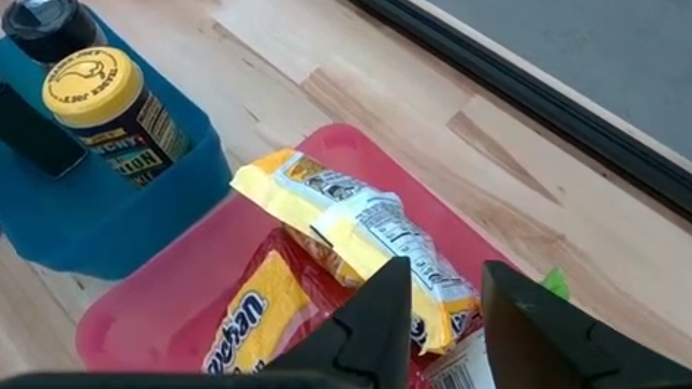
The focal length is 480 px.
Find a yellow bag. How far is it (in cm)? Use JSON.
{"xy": [346, 215], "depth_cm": 20.0}
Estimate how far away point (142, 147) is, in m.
0.287
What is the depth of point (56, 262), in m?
0.263
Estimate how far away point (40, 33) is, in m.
0.281
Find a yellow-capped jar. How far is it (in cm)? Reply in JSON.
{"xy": [98, 99], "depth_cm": 24.9}
